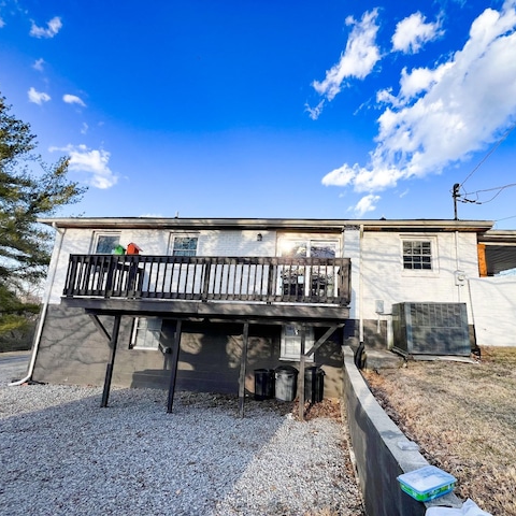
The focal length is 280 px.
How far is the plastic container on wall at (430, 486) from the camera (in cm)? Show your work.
Edge pixels: (404, 492), (452, 475)
Actual size ≈ 25.8 cm
Size in pixels = √((452 − 404)² + (492 − 475)²) = 51 px
Distance from the camera = focal length × actual size ÷ size in pixels = 280 × 25.8 ÷ 51 = 141.6 cm
